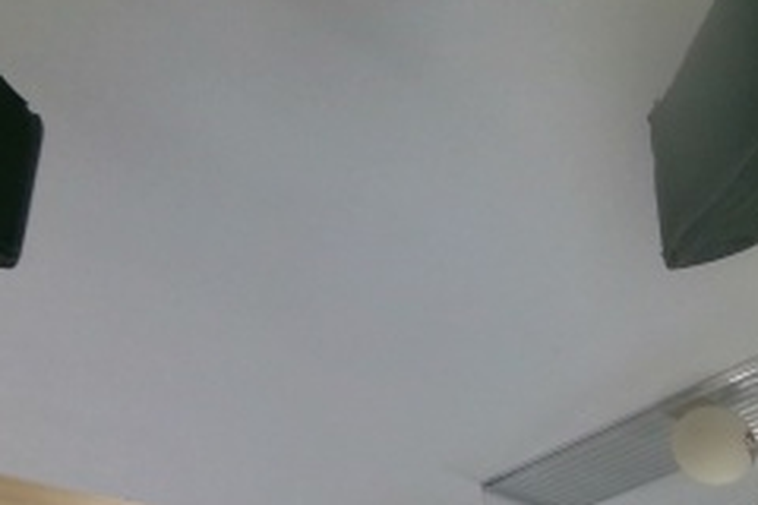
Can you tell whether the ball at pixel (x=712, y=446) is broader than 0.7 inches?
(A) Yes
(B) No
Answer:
A
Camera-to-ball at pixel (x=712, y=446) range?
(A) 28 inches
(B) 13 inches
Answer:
B
